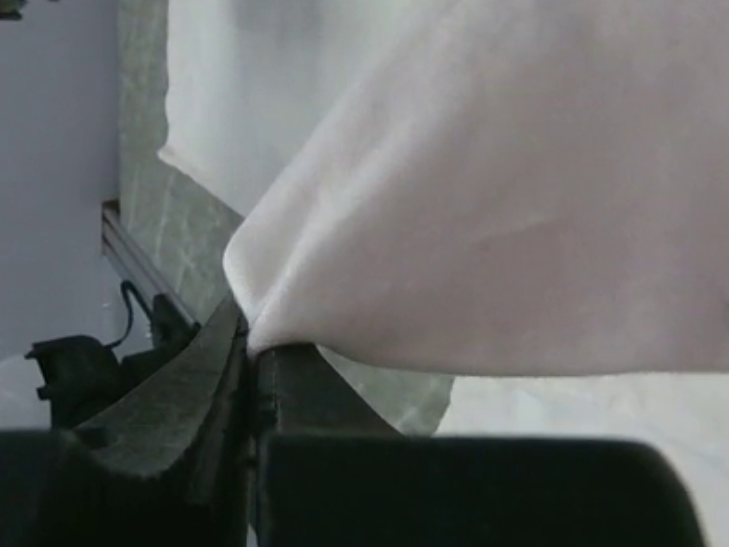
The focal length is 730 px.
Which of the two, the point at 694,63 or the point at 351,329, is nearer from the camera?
the point at 351,329

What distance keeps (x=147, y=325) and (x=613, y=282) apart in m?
0.665

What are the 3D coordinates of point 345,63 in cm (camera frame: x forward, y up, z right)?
(41.4, 12.1, -1.1)

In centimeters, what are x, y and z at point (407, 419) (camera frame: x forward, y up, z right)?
(43.2, -8.3, 2.3)

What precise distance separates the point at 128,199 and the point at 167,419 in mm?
763

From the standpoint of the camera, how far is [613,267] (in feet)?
0.703

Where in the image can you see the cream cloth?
(572, 177)

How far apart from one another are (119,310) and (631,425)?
71.9 cm

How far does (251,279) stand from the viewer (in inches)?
5.85

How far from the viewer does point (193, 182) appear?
2.068 ft

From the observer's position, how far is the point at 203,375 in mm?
94

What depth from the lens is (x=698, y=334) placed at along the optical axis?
0.218 m

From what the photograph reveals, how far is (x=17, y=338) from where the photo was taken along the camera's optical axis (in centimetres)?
89.3

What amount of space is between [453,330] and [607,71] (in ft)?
0.315

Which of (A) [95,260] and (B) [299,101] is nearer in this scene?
(B) [299,101]

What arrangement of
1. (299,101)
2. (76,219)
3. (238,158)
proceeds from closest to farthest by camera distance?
1. (299,101)
2. (238,158)
3. (76,219)

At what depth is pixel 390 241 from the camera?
171mm

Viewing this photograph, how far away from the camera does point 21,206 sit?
81.1cm
